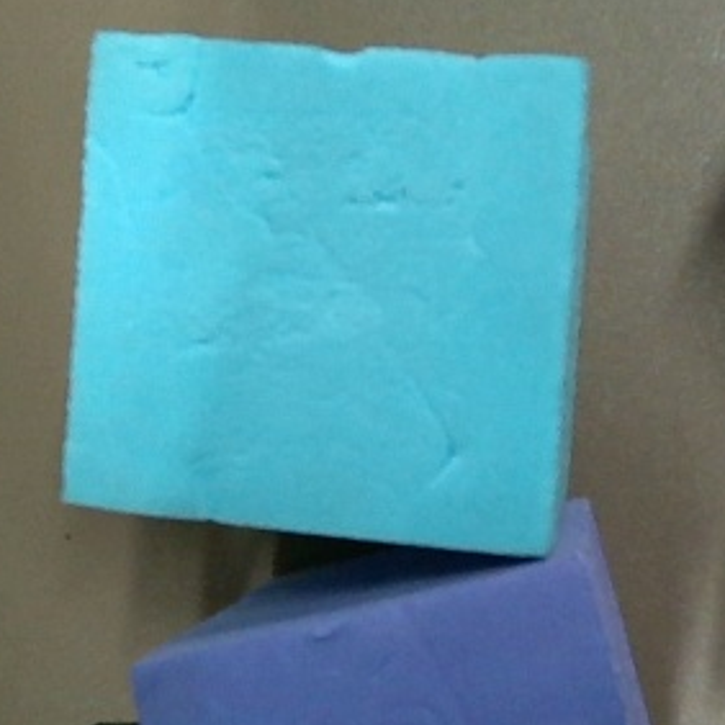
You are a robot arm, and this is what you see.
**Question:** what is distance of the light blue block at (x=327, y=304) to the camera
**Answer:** Looks like 12.0 cm.

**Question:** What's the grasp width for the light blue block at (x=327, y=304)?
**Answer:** It measures about 6.1 cm.

